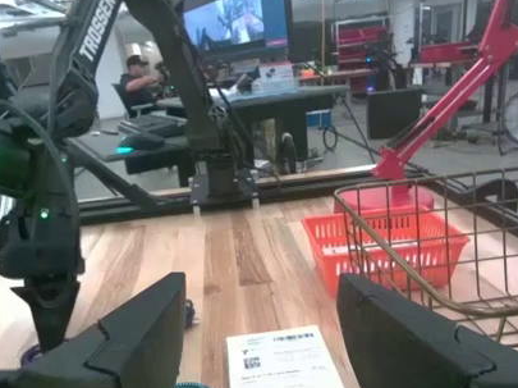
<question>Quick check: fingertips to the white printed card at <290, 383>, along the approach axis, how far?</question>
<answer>14.8 centimeters</answer>
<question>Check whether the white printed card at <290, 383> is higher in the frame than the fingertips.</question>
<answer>no</answer>
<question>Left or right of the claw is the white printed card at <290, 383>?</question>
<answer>right</answer>
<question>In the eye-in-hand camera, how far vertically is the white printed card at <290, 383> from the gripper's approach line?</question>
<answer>16.6 centimeters down</answer>
